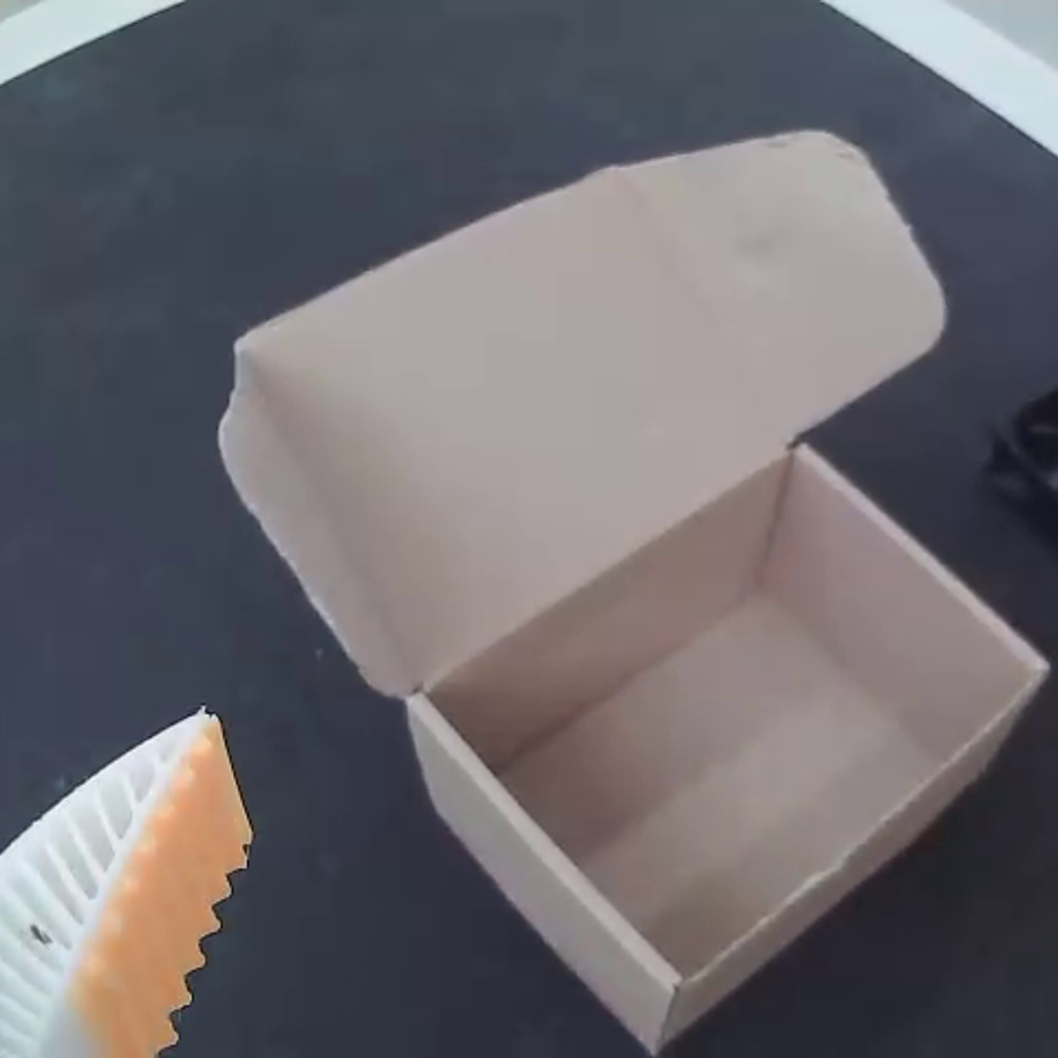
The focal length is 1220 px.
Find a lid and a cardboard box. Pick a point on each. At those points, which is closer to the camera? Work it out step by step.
Lid: at (457, 435), depth ≈ 39.3 cm
Cardboard box: at (695, 684), depth ≈ 48.9 cm
Comparison: 39.3 < 48.9
Answer: lid
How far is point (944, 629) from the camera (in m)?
0.434
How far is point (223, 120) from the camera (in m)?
0.704
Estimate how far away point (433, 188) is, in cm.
67.1
